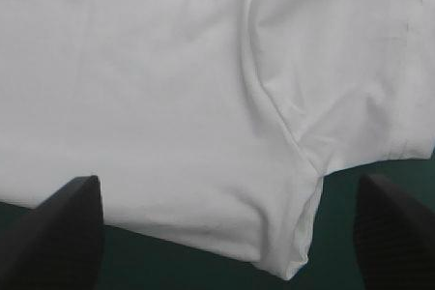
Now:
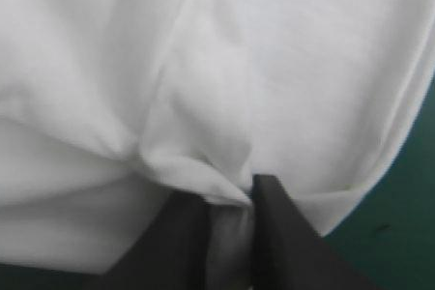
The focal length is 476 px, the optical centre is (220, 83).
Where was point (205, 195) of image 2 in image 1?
moved
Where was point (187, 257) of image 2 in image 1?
on the gripper
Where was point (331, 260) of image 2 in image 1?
on the gripper
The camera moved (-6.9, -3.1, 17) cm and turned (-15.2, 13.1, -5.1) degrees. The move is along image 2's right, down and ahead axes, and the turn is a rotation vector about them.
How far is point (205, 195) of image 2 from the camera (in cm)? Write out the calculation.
Same point in image 1: it moved, so can't triangulate
Estimated depth ≈ 10.6 cm
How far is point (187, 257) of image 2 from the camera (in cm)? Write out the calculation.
Same point in image 1: it moves with the camera, so can't triangulate
Estimated depth ≈ 8.3 cm
